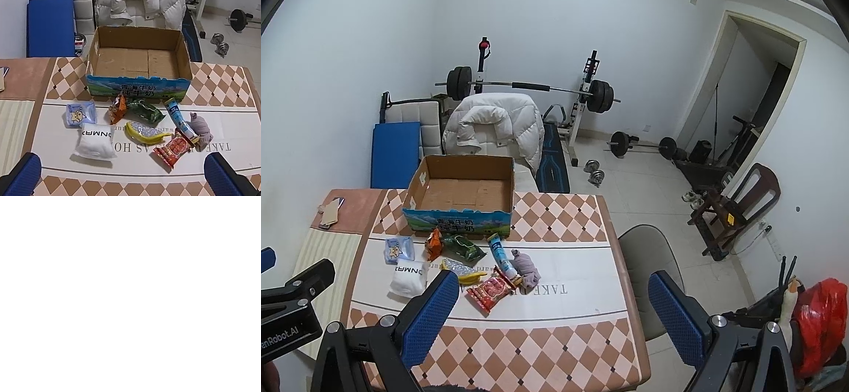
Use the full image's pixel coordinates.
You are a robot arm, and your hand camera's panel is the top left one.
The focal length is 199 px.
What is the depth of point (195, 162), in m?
0.537
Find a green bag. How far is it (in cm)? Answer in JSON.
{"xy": [145, 111], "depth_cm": 59.1}
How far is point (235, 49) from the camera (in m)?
1.876
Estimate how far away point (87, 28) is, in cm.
126.3
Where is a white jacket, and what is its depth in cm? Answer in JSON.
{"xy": [139, 5], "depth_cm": 115.4}
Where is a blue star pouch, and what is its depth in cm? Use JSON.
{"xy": [79, 115], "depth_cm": 58.9}
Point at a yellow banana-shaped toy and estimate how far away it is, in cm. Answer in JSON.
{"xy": [146, 133], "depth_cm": 56.2}
